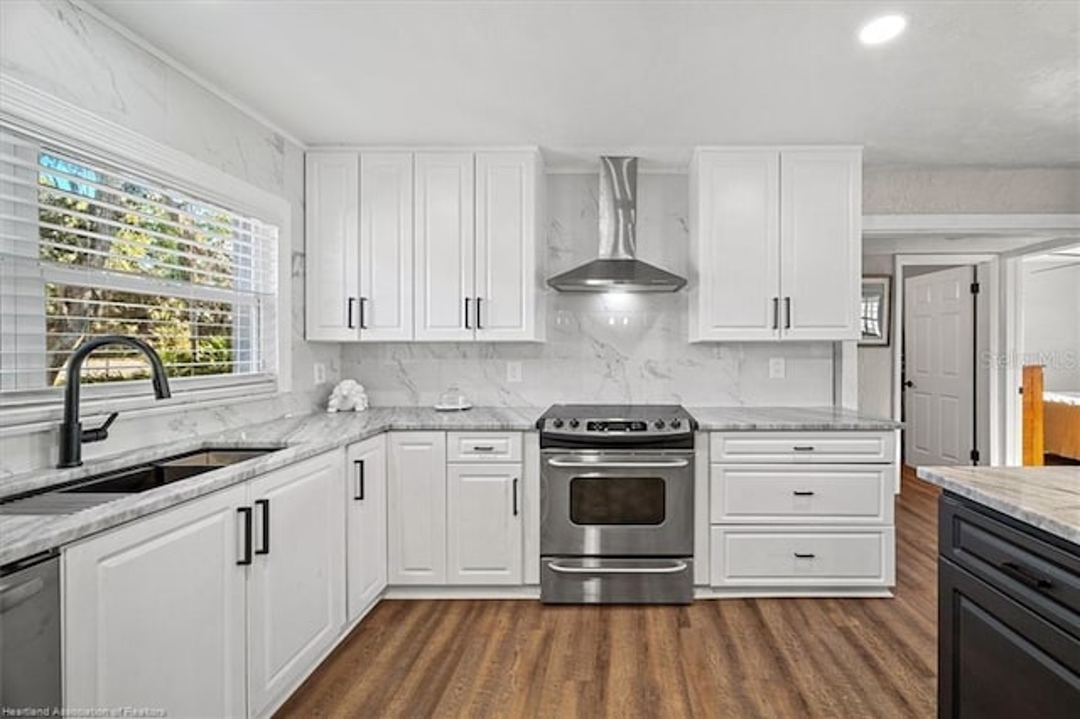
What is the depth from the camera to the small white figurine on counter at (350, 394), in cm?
339.1
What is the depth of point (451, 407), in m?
3.439
